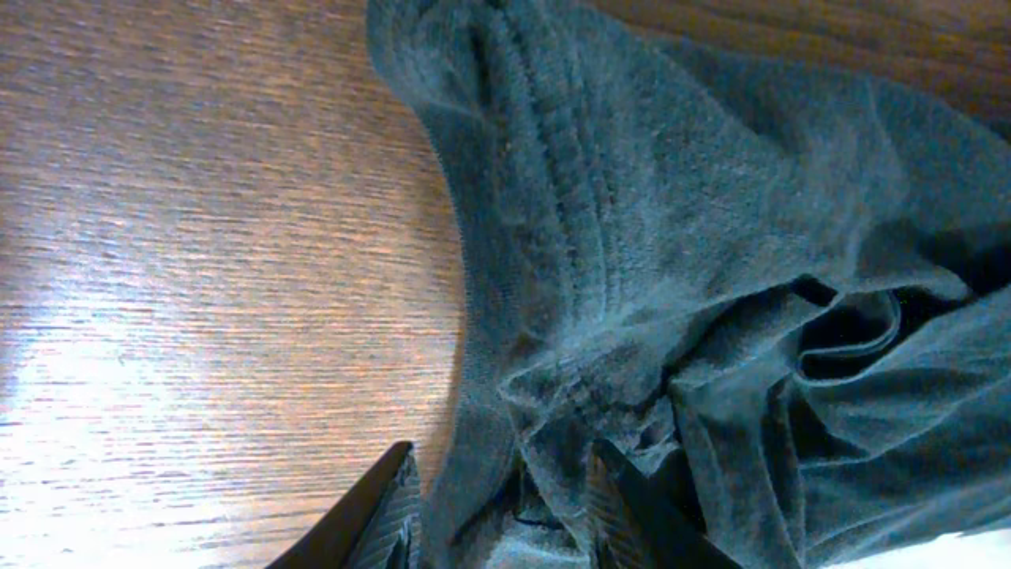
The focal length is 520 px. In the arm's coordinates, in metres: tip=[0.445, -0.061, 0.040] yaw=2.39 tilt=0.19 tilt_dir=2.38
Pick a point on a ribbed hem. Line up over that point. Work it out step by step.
Ribbed hem: pixel (563, 206)
Where the gripper would land: (470, 341)
Offset right in the image ≈ 0.018 m
Offset up in the image ≈ 0.041 m
Image right, in the arm's axes = (cos(yaw), sin(yaw)) = (cos(2.39), sin(2.39)) = (-0.731, 0.683)
Image up, in the arm's axes = (-sin(yaw), cos(yaw)) = (-0.683, -0.731)
Move = offset right × image right + offset up × image up = 0.018 × (-0.731, 0.683) + 0.041 × (-0.683, -0.731) = (-0.041, -0.018) m
New position = tip + move = (0.445, -0.061) + (-0.041, -0.018) = (0.404, -0.079) m
Length of the move = √((-0.041)² + (-0.018)²) = 0.045 m
Already lined up (within 0.02 m)? 0.045 ≥ 0.02, so no
